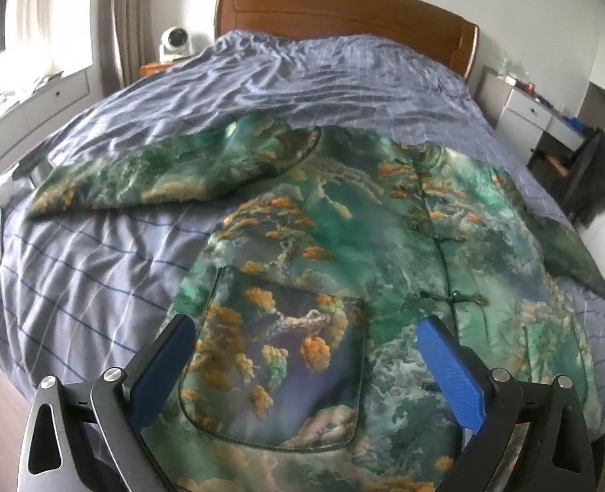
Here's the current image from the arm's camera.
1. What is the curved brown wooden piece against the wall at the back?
A headboard
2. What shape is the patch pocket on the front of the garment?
The pocket is roughly square with rounded lower corners.
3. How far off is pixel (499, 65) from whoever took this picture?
Approx. 1.238 m.
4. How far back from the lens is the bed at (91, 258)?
Approx. 0.238 m.
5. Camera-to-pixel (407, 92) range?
Approx. 0.970 m.
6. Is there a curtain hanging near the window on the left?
Yes, a curtain hangs beside the window on the left.
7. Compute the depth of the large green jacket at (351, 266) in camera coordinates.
Approx. 0.257 m.
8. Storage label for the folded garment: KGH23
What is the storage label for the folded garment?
KGH23
